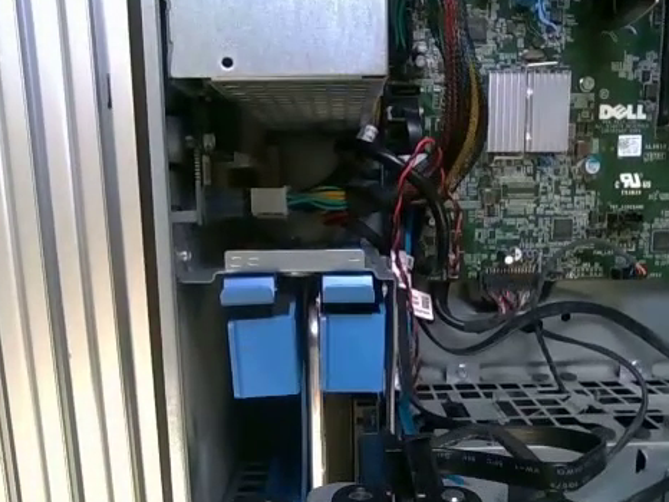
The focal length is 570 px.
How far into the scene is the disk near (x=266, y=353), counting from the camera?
18.2 centimetres or so.
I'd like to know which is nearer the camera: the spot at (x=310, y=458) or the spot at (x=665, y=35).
The spot at (x=310, y=458), by the look of it.
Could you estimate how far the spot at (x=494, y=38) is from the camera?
It's about 30.4 centimetres away.
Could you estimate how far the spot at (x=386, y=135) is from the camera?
It's roughly 29.8 centimetres from the lens.
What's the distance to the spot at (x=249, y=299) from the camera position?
Its depth is about 17.6 centimetres.
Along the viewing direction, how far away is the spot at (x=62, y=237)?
It's about 33.4 centimetres away.
